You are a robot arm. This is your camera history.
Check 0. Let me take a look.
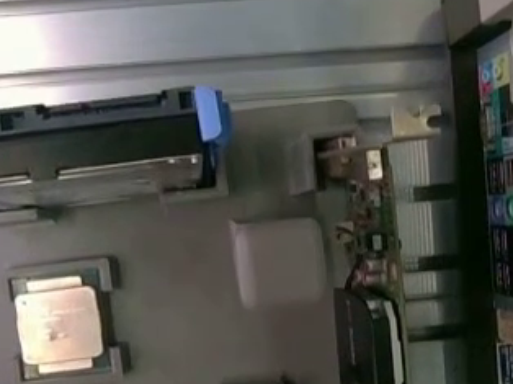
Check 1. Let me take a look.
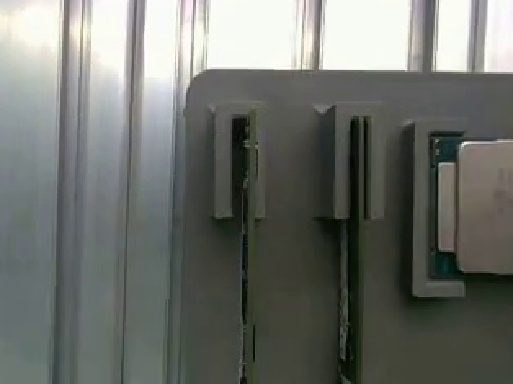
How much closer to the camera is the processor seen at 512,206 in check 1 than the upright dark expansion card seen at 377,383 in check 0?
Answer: 2.7 in.
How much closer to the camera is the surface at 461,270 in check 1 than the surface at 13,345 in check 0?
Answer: 5.0 in.
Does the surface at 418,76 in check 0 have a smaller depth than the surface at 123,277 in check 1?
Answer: No.
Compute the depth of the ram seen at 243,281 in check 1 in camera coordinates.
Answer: 8.5 in.
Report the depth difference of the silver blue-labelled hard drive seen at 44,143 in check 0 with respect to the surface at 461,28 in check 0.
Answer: -5.6 in.
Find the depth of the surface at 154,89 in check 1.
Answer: 8.8 in.
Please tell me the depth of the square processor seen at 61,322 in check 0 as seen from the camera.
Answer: 12.9 in.
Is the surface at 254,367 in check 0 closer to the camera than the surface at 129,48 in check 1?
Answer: No.
